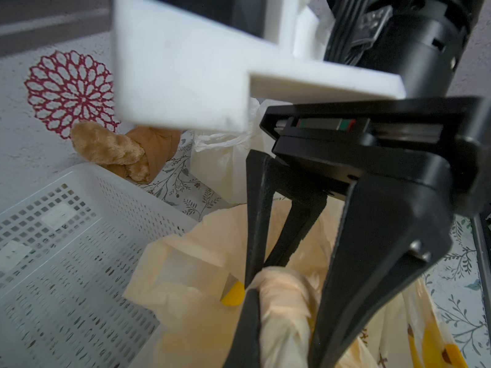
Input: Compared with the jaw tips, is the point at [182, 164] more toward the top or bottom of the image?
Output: top
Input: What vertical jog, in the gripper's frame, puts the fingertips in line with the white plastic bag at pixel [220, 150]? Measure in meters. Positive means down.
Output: 0.032
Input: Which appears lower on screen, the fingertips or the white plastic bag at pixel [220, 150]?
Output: the fingertips
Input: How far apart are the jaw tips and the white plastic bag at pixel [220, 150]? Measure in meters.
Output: 0.309
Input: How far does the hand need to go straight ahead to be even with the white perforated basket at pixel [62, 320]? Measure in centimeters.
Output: 11.8
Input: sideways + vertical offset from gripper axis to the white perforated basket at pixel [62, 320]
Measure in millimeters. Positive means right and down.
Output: (-293, 213)
